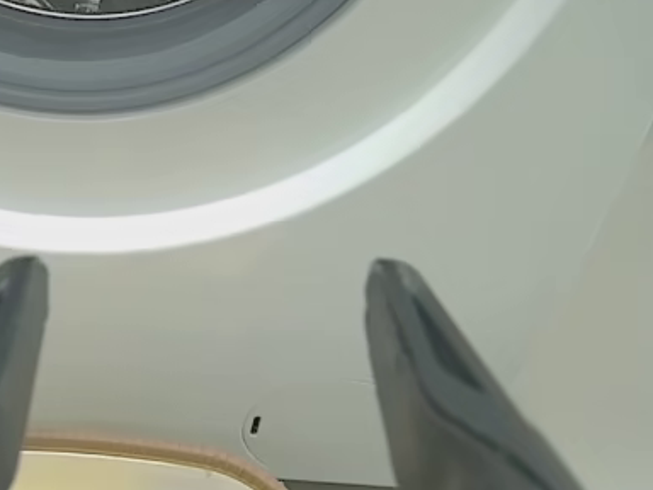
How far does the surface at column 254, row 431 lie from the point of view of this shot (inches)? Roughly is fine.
Roughly 22in from the viewpoint.

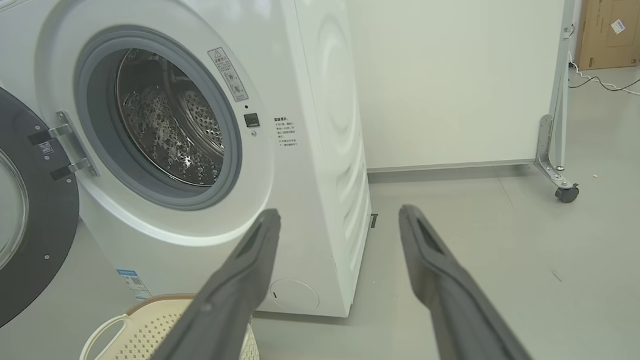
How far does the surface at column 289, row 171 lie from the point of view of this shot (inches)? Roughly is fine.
Roughly 20in from the viewpoint.

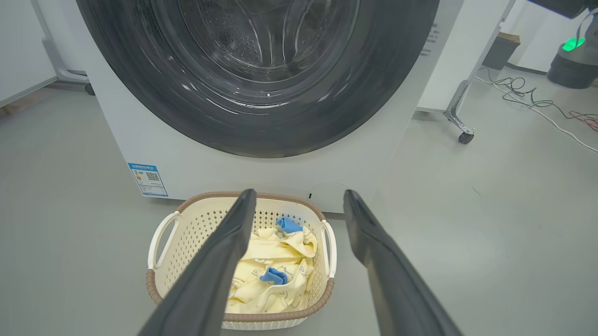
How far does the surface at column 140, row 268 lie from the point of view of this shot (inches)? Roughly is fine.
Roughly 19in from the viewpoint.

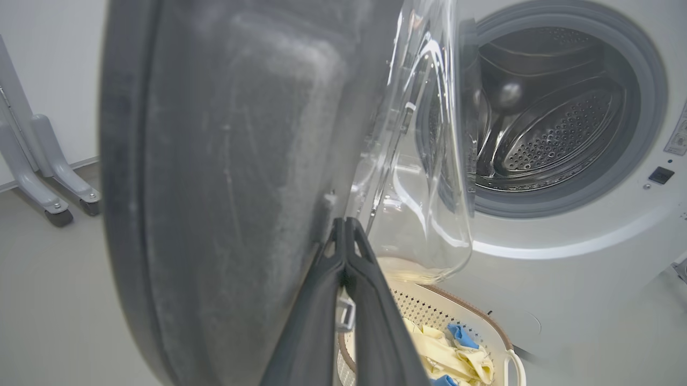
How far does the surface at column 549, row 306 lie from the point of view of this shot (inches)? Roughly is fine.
Roughly 20in from the viewpoint.

